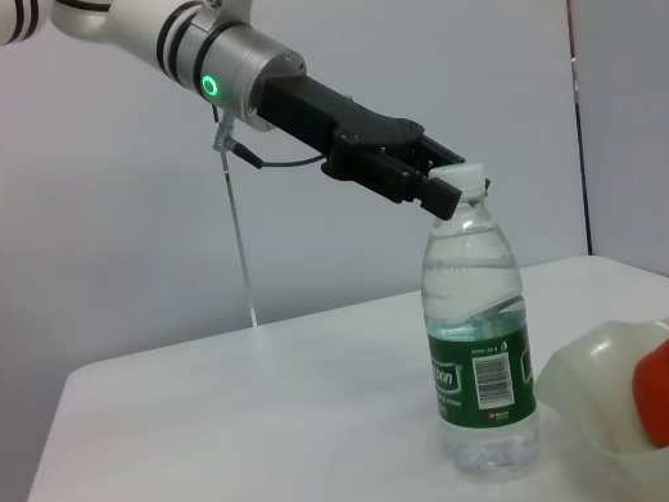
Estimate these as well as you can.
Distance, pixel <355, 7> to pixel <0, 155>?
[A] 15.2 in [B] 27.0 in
[A] 15.2 in
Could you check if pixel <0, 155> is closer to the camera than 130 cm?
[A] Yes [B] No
[A] Yes
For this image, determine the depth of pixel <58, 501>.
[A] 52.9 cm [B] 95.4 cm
[A] 52.9 cm
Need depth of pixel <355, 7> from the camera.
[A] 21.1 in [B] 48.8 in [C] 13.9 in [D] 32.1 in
[D] 32.1 in
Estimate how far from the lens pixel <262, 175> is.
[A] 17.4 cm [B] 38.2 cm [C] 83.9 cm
[C] 83.9 cm
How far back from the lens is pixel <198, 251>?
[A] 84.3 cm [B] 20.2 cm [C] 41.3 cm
[A] 84.3 cm
